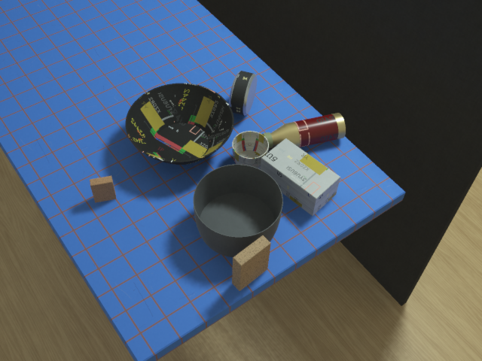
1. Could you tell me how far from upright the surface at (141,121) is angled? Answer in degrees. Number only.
36
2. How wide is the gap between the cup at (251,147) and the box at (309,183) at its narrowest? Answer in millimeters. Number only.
4
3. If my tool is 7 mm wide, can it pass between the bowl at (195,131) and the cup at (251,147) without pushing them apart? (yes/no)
yes
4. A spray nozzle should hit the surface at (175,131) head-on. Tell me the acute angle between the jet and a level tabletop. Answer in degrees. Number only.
90
